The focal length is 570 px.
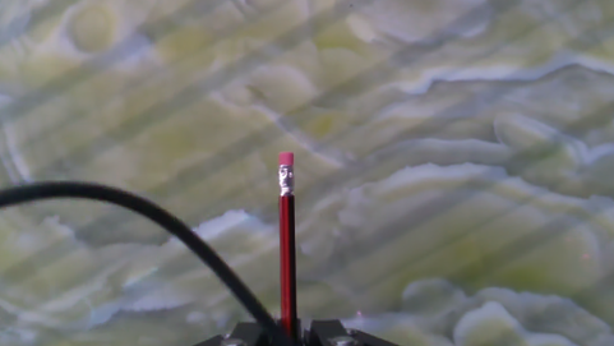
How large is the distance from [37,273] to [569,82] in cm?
30.4

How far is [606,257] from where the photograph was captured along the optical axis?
0.31 m

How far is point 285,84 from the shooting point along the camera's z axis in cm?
31.2

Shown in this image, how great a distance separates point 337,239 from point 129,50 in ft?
0.50

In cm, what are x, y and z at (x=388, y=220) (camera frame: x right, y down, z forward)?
(4.4, 2.5, 31.0)

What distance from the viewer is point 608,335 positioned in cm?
30.8

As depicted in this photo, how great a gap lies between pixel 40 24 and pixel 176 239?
139 mm

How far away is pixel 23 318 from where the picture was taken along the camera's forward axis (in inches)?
12.33

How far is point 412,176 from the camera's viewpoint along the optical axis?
310mm

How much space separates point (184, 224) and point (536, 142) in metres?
0.19

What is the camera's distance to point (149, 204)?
1.020 feet

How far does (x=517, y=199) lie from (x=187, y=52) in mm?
194

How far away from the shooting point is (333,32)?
1.023 ft

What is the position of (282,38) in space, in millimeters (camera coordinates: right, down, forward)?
(-13, -73, 312)

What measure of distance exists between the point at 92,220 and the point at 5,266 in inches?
2.11

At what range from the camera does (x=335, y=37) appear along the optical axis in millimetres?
312

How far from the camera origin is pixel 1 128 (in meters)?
0.31

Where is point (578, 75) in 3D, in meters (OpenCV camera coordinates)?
(0.144, -0.051, 0.309)
